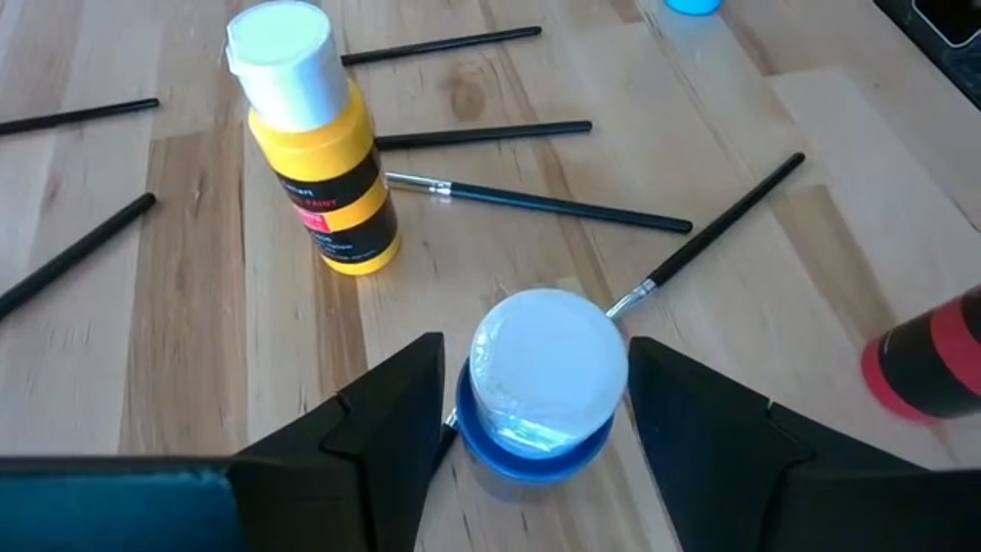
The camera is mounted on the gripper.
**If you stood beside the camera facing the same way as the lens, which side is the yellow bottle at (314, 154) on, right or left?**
Left

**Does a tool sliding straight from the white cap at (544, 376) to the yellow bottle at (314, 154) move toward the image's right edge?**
No

